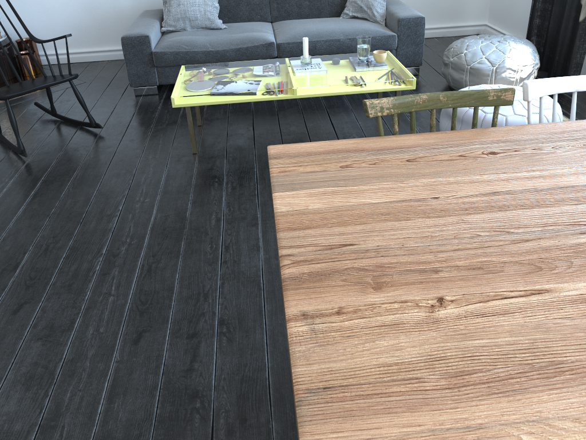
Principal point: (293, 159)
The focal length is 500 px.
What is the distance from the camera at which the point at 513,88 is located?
1.50 m

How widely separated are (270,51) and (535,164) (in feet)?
9.38

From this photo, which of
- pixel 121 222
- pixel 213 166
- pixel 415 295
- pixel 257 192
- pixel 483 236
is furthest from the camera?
pixel 213 166

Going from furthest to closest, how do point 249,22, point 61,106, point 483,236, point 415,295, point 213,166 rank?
point 249,22
point 61,106
point 213,166
point 483,236
point 415,295

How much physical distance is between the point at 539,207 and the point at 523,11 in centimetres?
395

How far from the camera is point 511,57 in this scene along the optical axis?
3.48 m

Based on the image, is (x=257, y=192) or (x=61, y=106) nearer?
(x=257, y=192)

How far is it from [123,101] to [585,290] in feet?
11.9

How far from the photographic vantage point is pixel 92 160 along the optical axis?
305 centimetres

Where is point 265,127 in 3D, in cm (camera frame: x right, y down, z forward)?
(-19, -22, 337)

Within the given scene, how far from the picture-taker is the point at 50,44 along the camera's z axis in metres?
4.90

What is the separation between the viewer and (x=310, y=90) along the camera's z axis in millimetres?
2934

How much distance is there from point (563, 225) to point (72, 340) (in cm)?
162

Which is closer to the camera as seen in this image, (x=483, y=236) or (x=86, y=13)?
(x=483, y=236)

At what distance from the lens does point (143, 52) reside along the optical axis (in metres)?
3.87

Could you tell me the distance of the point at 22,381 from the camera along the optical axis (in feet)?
5.41

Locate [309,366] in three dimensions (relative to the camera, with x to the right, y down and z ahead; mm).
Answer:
(25, 322, 785)

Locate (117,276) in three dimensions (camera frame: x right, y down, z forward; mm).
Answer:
(-730, 483, 2090)

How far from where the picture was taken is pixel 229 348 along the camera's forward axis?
173 cm

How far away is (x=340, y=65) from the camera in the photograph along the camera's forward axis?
1231 centimetres

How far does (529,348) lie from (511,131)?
0.84m

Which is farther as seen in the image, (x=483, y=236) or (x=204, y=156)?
(x=204, y=156)

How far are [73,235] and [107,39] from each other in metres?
3.08
